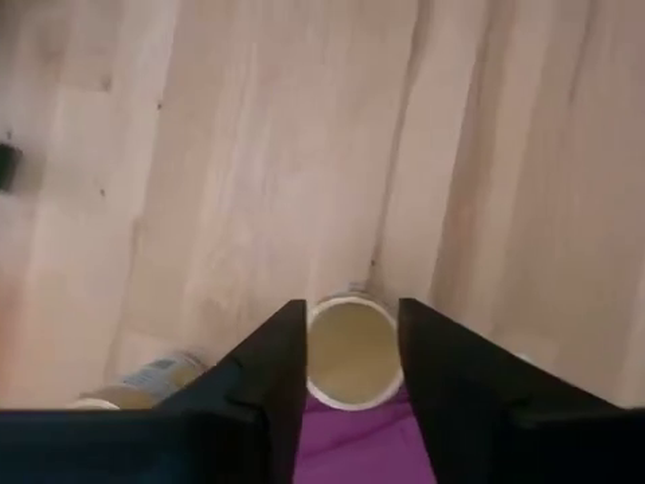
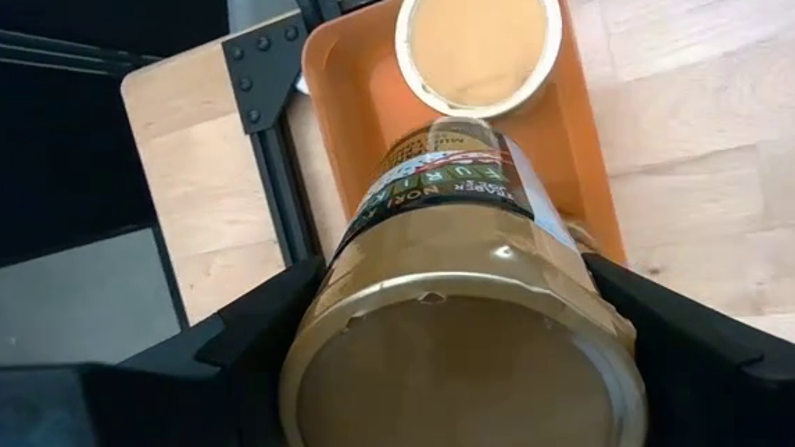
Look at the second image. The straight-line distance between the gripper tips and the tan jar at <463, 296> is 4.4 cm.
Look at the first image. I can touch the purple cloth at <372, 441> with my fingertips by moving 3.5 cm right, 16.8 cm down and 13.4 cm forward.
